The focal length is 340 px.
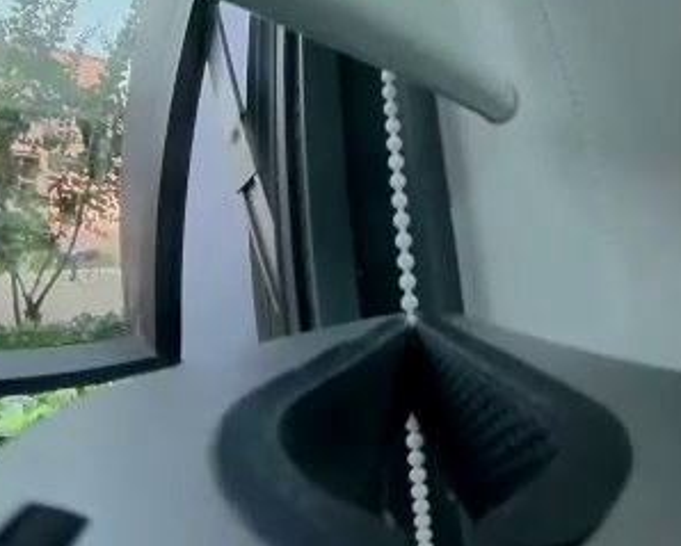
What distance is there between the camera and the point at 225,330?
336 millimetres

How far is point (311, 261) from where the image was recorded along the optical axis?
0.174m

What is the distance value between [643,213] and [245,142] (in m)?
0.249

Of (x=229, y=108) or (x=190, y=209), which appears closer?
(x=229, y=108)

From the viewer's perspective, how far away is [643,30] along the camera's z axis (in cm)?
9.9

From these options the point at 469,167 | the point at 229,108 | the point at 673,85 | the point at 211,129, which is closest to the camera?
the point at 673,85

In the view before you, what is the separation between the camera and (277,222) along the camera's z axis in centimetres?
18.7

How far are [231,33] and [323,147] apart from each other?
204 mm

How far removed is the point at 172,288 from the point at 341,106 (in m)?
0.243

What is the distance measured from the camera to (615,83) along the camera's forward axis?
118mm

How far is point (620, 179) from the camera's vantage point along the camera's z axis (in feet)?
0.428

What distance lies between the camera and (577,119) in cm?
13.7

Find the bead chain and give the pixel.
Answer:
(398,167)

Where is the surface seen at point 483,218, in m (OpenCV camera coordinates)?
(0.081, -0.028, 0.186)

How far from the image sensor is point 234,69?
0.273 metres

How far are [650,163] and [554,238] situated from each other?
6.3 centimetres

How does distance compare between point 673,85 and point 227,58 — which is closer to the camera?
point 673,85

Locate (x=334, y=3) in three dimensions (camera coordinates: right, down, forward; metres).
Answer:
(-0.005, -0.074, 0.077)
